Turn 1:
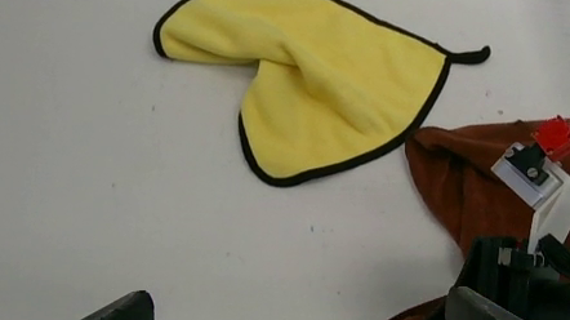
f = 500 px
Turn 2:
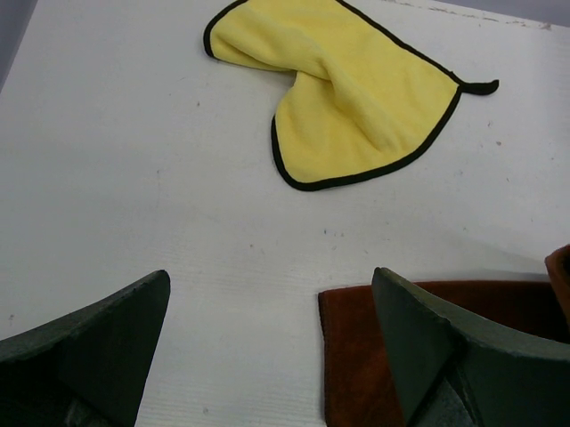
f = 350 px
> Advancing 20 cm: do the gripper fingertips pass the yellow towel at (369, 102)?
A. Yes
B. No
B
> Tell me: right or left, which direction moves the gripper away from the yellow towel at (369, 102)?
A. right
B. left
B
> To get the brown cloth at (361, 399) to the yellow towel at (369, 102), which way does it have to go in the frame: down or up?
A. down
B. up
B
